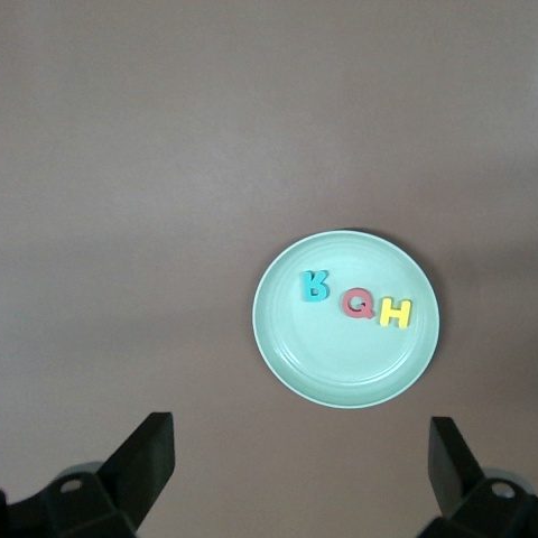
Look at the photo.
> Compute the lateral displacement of the mint green plate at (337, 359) from the center of the fingertips. A rough figure will do.
right: 19 millimetres
> What is the depth value of the mint green plate? A rough figure will do.
approx. 496 millimetres
